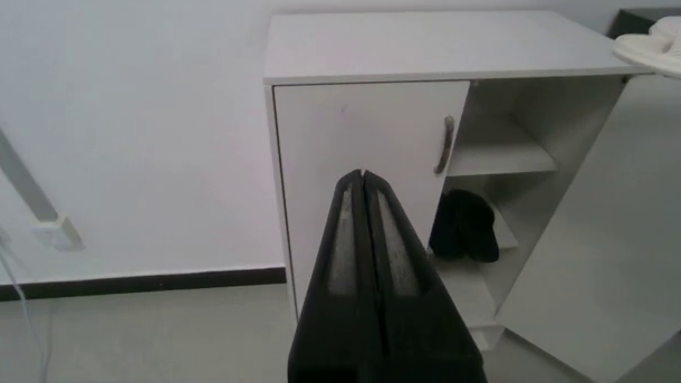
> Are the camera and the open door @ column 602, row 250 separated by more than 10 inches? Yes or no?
yes
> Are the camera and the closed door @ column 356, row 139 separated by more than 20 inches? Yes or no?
no
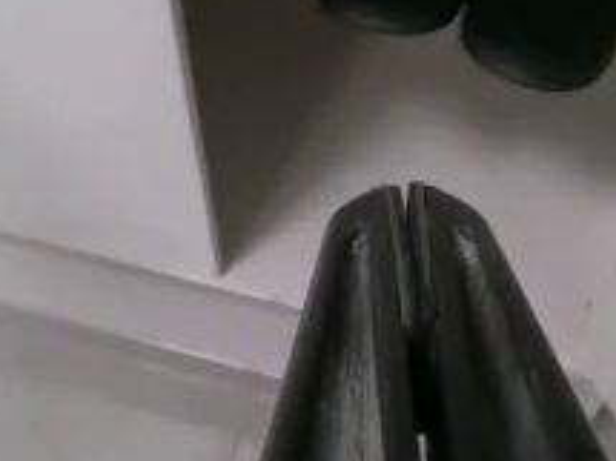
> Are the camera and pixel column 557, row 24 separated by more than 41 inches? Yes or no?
no
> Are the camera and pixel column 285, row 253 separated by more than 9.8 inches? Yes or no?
yes
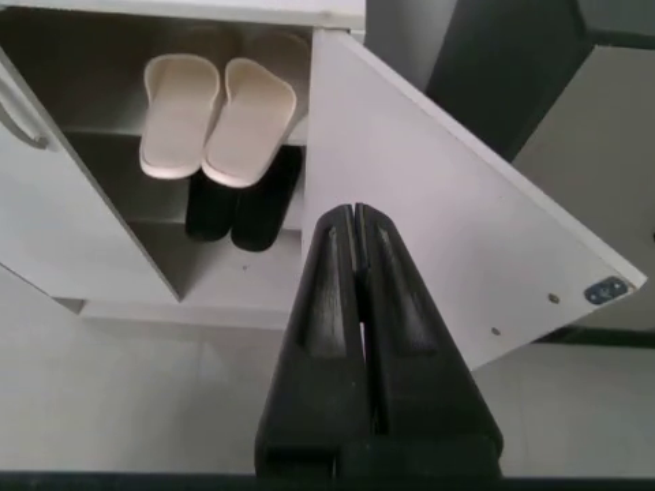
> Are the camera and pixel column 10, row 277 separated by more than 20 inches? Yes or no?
yes
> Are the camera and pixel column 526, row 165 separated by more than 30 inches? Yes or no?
no
